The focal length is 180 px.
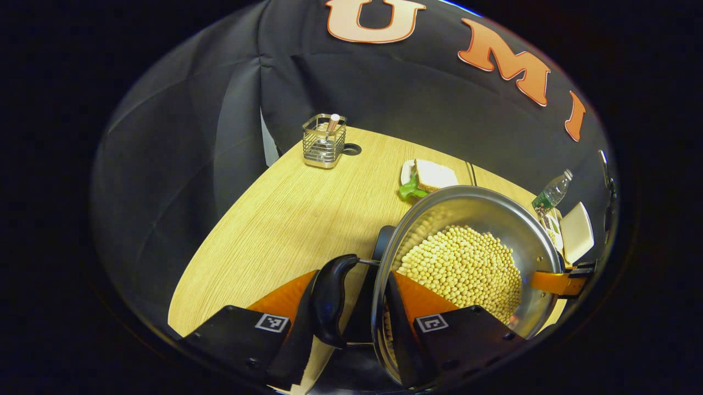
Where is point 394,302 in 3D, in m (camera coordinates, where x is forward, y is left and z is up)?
(0.086, -0.026, -0.068)

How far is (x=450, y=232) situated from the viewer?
0.642 ft

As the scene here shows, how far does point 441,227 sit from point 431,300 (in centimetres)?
13.4

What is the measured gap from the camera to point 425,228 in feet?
0.597

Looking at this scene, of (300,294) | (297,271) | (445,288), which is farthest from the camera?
(297,271)

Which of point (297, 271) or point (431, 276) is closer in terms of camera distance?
point (431, 276)

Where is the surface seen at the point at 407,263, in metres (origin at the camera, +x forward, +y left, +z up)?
(0.166, -0.059, -0.073)

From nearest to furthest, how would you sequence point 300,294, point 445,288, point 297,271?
point 300,294
point 445,288
point 297,271

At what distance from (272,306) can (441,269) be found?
165 mm

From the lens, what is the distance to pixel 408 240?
6.77 inches

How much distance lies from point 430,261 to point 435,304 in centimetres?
9.4

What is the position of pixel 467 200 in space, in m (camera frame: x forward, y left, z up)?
(0.182, -0.144, 0.001)

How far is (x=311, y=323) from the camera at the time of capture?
0.226ft

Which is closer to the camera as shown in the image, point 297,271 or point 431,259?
point 431,259

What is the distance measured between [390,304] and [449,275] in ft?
0.347

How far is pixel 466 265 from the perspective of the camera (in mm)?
160

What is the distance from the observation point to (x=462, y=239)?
0.616ft

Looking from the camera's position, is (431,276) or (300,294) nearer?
(300,294)

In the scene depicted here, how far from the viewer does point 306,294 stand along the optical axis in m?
0.096

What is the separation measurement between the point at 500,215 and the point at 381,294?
21.2 centimetres

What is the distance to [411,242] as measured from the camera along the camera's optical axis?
176mm

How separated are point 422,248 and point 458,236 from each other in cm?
6.0

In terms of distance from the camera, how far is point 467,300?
0.129m
